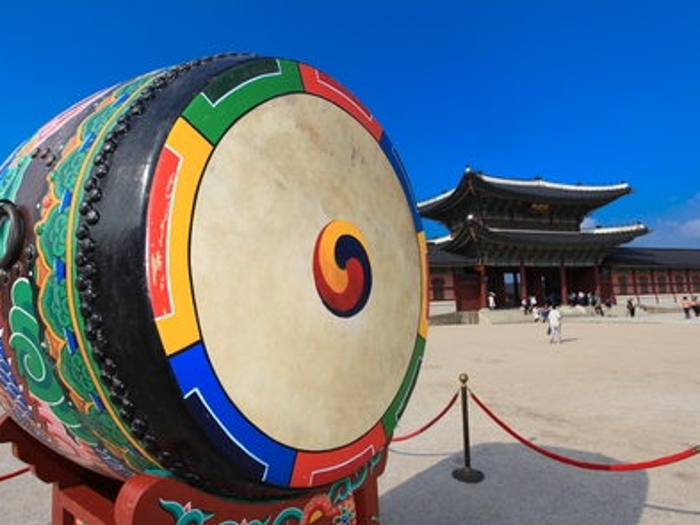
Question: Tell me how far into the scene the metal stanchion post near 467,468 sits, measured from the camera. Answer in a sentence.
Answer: The depth is 4.7 meters.

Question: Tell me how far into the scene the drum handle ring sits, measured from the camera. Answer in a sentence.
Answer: The depth is 1.8 meters.

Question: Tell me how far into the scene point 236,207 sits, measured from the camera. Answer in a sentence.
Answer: The depth is 1.8 meters.

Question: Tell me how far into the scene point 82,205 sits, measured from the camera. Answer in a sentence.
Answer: The depth is 1.7 meters.

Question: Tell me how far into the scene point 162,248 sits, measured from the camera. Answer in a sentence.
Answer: The depth is 1.6 meters.

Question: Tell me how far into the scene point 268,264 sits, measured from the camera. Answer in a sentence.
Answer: The depth is 1.9 meters.

